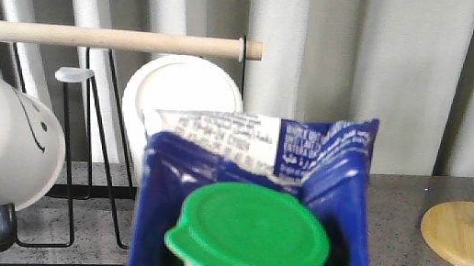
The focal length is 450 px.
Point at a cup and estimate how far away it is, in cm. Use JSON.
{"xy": [18, 133], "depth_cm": 27.7}
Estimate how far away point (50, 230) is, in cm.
39.7
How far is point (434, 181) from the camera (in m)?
0.572
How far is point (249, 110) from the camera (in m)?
0.531
